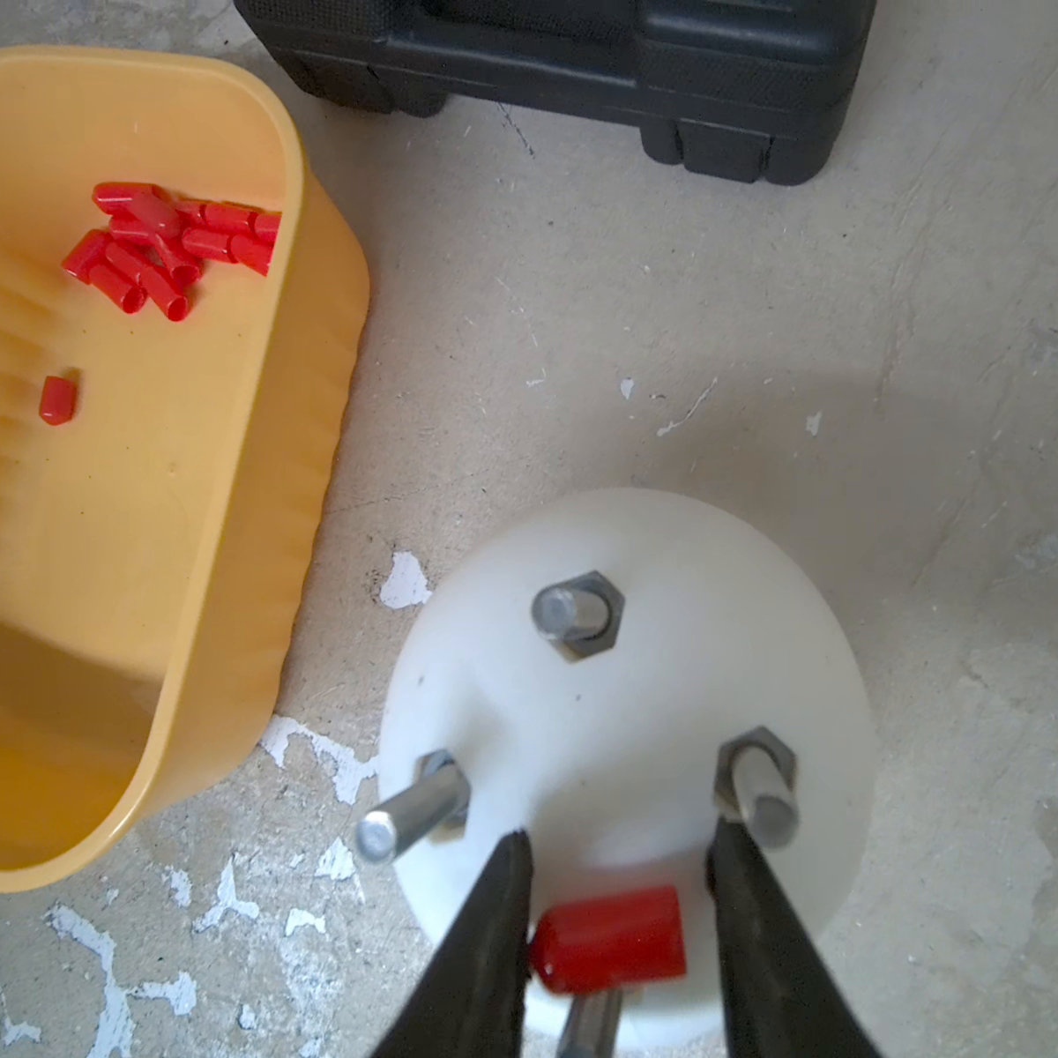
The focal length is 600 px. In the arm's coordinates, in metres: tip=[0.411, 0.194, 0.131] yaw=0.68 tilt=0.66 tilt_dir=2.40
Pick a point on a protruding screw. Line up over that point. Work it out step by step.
Protruding screw: pixel (594, 1016)
Spot straight below the gripper: (621, 866)
Offset right in the picture ≈ -0.002 m
Offset up in the picture ≈ -0.015 m
Picture right, in the arm's axes = (cos(yaw), sin(yaw)) = (cos(0.68), sin(0.68)) = (0.778, 0.629)
Picture up, in the arm's axes = (-sin(yaw), cos(yaw)) = (-0.629, 0.778)
Move = offset right × picture right + offset up × picture up = -0.002 × (0.778, 0.629) + (-0.015) × (-0.629, 0.778) = (0.008, -0.013) m
Goal = tip + move = (0.411, 0.194) + (0.008, -0.013) = (0.419, 0.181) m
Distance to move = √(0.008² + (-0.013)²) = 0.015 m
Lined up to begin with (within 0.02 m)? 0.015 < 0.02, so yes
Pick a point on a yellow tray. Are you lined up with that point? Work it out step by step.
Yellow tray: pixel (35, 589)
Spot straight below the gripper: (621, 866)
Offset right in the picture ≈ -0.257 m
Offset up in the picture ≈ 0.052 m
Picture right, in the arm's axes = (cos(yaw), sin(yaw)) = (cos(0.68), sin(0.68)) = (0.778, 0.629)
Picture up, in the arm's axes = (-sin(yaw), cos(yaw)) = (-0.629, 0.778)
Move = offset right × picture right + offset up × picture up = -0.257 × (0.778, 0.629) + 0.052 × (-0.629, 0.778) = (-0.233, -0.121) m
Goal = tip + move = (0.411, 0.194) + (-0.233, -0.121) = (0.178, 0.073) m
Distance to move = √((-0.233)² + (-0.121)²) = 0.263 m
Lined up (within 0.02 m)? 0.263 ≥ 0.02, so no
